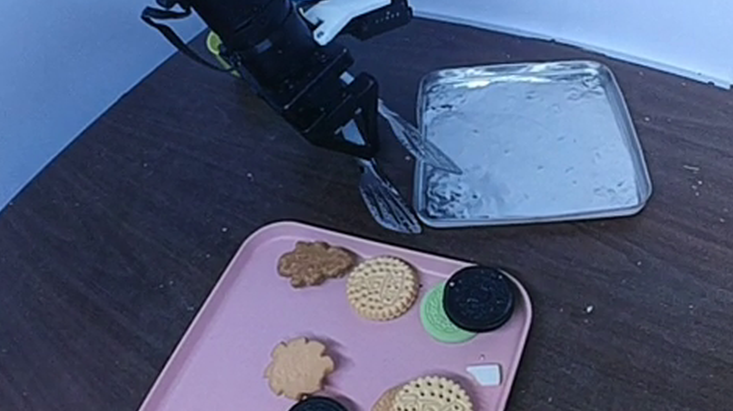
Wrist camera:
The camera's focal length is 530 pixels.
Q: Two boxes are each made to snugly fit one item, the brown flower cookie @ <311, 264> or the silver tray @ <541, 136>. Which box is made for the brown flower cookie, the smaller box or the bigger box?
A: the smaller box
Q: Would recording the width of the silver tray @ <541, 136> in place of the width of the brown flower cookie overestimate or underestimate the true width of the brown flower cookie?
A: overestimate
